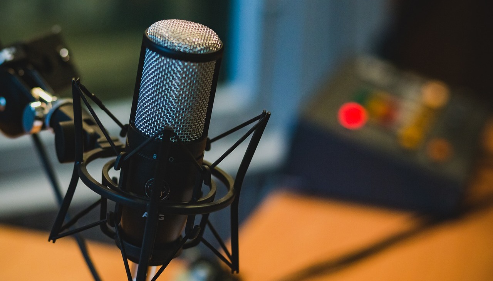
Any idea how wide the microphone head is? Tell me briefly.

I'd put it at 4.9 centimeters.

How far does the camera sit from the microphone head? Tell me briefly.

Around 48.8 centimeters.

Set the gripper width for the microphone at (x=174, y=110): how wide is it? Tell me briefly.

roughly 5.0 centimeters

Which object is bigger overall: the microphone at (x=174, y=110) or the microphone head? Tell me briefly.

bigger is the microphone

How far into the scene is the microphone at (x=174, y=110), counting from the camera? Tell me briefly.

Estimated at 50.0 centimeters.

